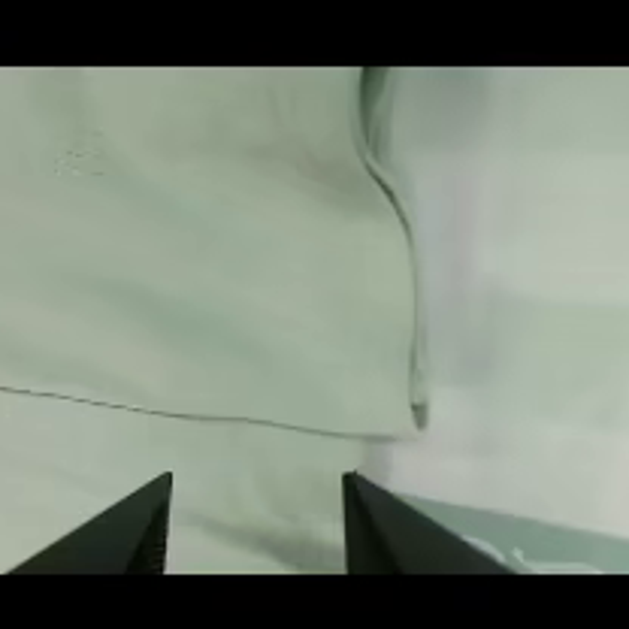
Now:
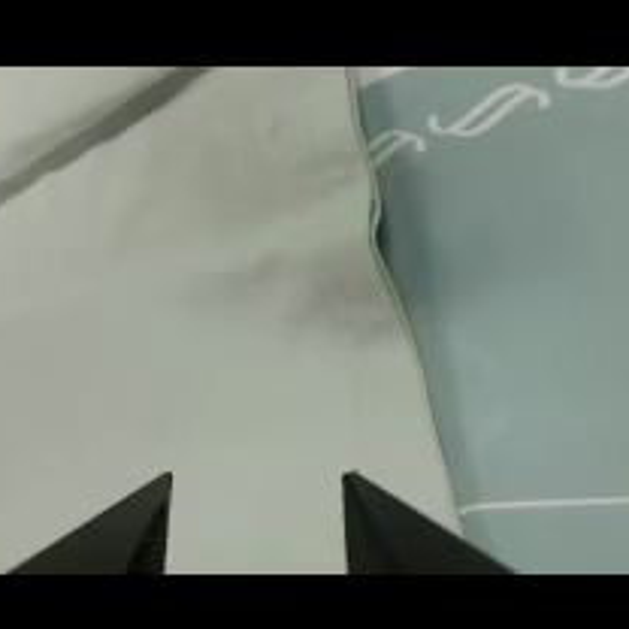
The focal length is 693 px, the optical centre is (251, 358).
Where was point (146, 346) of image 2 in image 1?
hidden
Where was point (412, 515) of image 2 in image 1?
on the gripper
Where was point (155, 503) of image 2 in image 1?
on the gripper
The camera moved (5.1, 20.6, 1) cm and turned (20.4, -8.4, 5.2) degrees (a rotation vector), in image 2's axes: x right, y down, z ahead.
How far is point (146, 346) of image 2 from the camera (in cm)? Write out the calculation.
Match in image 1: hidden, so can't triangulate
Estimated depth ≈ 30.8 cm
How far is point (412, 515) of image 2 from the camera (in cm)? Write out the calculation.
Match in image 1: it moves with the camera, so can't triangulate
Estimated depth ≈ 16.2 cm
